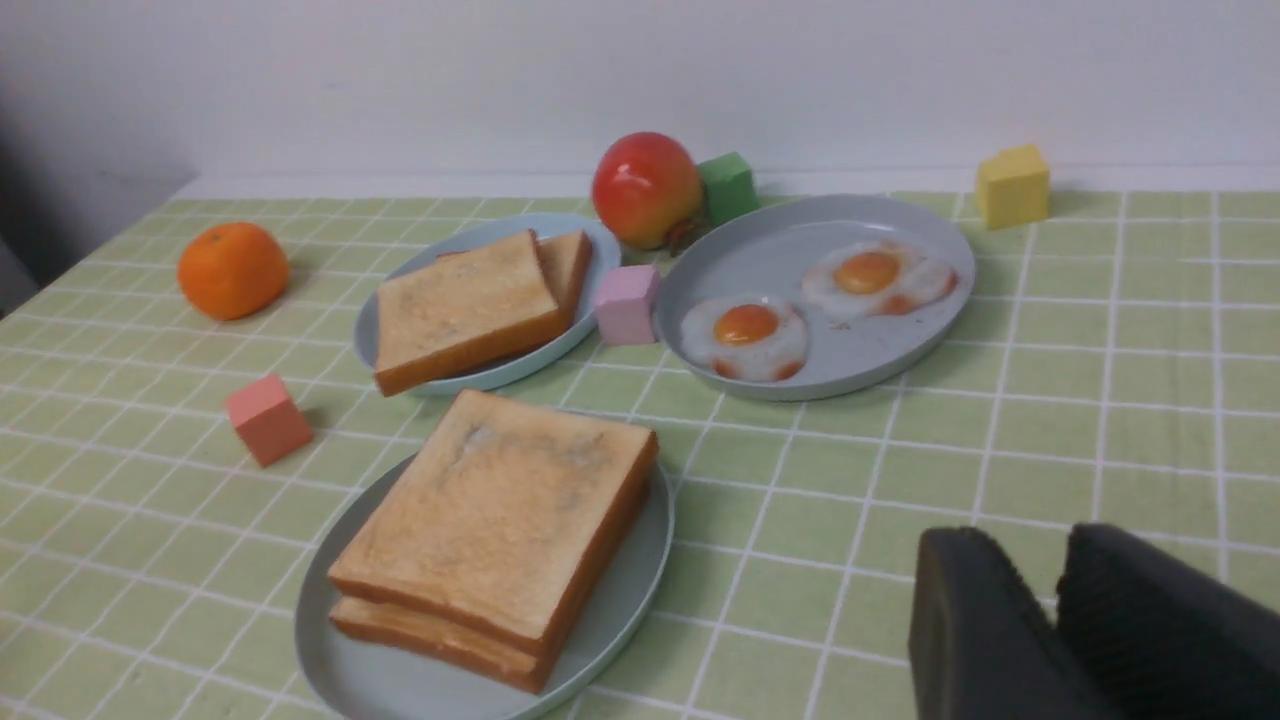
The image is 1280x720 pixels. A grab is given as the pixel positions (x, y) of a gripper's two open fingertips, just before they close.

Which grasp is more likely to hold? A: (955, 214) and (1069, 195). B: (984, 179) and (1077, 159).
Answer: A

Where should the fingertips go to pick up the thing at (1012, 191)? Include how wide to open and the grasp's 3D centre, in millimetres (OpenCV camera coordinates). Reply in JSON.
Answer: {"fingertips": [[962, 212], [1059, 192]], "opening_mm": 57, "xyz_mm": [217, -108, 562]}

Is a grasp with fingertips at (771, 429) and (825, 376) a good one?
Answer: Yes

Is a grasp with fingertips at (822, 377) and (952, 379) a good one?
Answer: Yes

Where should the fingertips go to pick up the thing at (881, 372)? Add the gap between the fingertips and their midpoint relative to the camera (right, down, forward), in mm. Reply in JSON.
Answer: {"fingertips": [[818, 369], [861, 425]], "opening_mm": 51, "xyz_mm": [94, 10, 475]}

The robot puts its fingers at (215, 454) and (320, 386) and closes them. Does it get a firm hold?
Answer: Yes

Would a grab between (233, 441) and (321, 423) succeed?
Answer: Yes

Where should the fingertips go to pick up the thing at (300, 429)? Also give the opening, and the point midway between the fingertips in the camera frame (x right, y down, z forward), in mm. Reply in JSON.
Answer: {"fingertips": [[234, 453], [319, 406]], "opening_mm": 56, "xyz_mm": [-238, 34, 568]}

